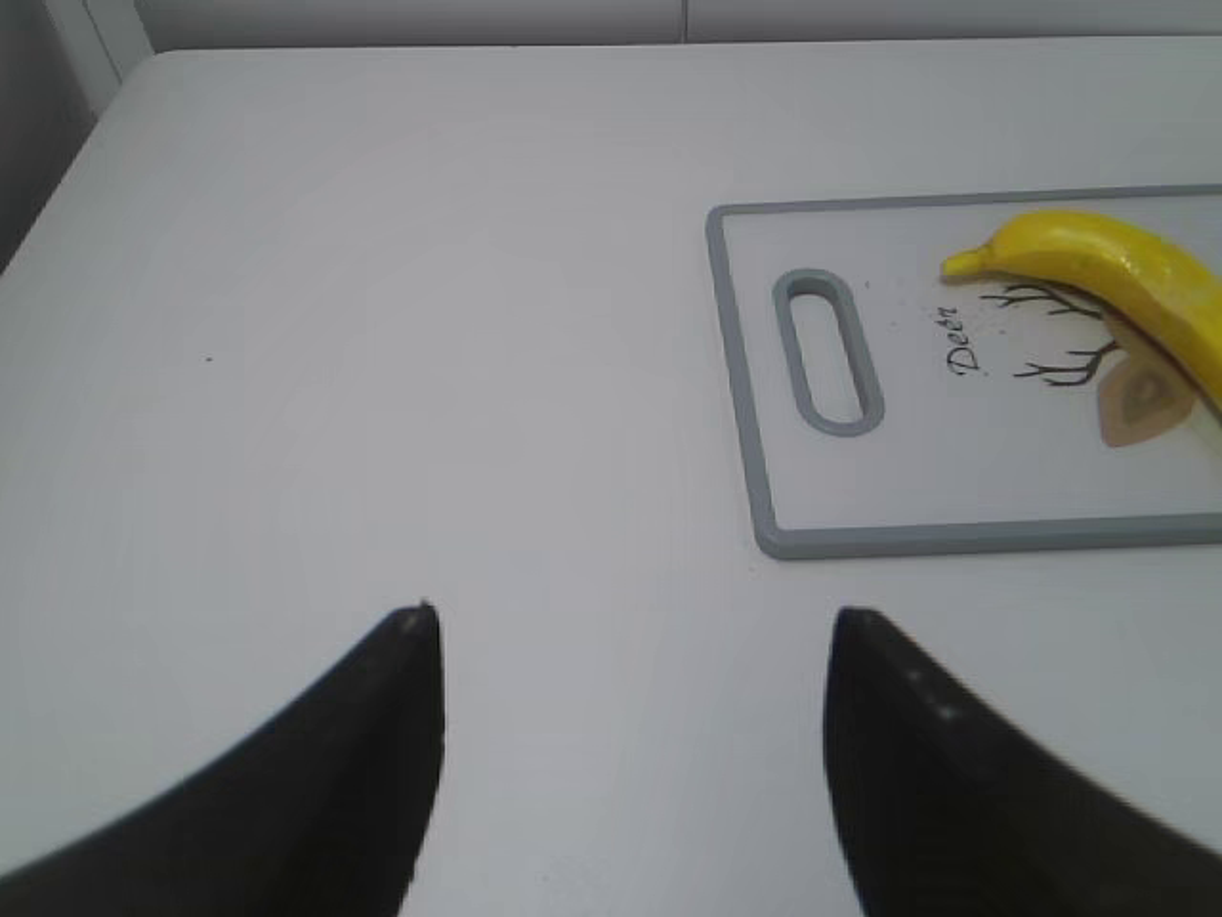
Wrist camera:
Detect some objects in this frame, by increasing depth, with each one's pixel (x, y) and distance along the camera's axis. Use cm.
- white cutting board: [969, 453]; 41.1 cm
- yellow banana: [1158, 285]; 43.5 cm

